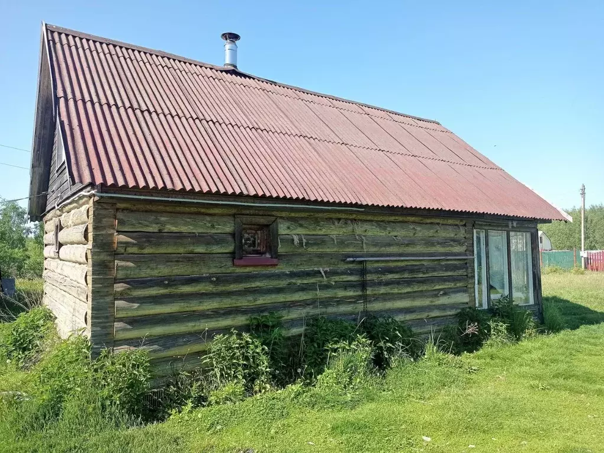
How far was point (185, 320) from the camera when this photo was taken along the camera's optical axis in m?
6.18

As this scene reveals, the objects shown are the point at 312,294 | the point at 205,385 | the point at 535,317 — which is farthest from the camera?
the point at 535,317

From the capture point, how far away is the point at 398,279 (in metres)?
8.73

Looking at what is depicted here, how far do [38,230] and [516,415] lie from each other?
33.1 meters

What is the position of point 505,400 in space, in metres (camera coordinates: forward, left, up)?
(6.26, -2.91, -2.48)

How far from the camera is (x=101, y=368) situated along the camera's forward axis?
17.4 feet

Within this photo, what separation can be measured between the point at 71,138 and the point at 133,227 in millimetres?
1466

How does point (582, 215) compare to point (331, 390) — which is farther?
point (582, 215)

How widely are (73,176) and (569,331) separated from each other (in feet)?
38.0

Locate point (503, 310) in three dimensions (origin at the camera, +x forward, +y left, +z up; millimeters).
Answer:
(10176, -4677, -1950)

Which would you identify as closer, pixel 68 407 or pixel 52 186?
pixel 68 407

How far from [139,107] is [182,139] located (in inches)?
40.3

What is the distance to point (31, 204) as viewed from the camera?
36.1 feet

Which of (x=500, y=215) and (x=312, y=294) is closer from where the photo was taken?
(x=312, y=294)

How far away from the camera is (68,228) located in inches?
291

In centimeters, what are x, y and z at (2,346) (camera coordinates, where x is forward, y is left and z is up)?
(809, 551, -220)

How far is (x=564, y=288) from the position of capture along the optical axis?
20382 millimetres

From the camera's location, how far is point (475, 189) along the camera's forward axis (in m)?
10.8

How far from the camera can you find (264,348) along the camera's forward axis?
6231 mm

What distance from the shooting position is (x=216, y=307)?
21.1ft

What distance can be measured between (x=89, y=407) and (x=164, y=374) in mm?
1280

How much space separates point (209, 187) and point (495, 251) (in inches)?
306

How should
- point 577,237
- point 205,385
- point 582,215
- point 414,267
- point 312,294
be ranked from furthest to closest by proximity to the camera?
point 577,237 > point 582,215 > point 414,267 > point 312,294 > point 205,385
